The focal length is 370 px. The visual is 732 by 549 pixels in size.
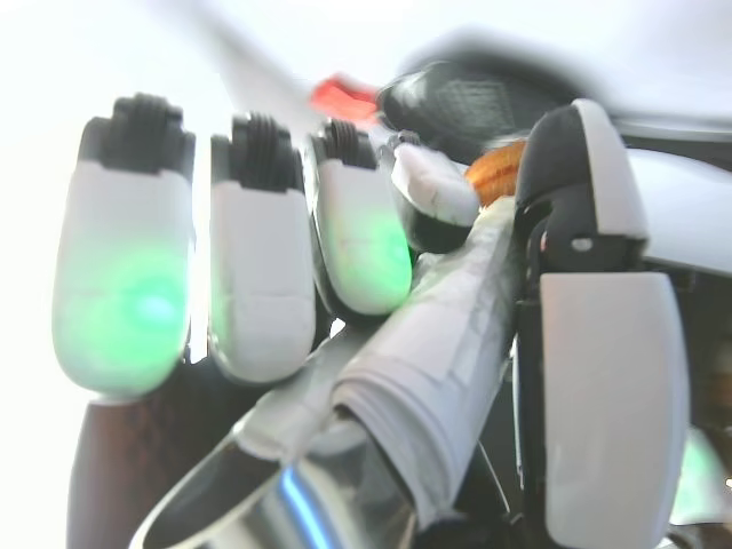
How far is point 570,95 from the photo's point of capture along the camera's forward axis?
0.23 metres

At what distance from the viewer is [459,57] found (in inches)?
9.19

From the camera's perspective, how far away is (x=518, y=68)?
22.3 centimetres

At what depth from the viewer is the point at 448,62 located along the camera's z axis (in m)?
0.24

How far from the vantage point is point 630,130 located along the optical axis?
245mm
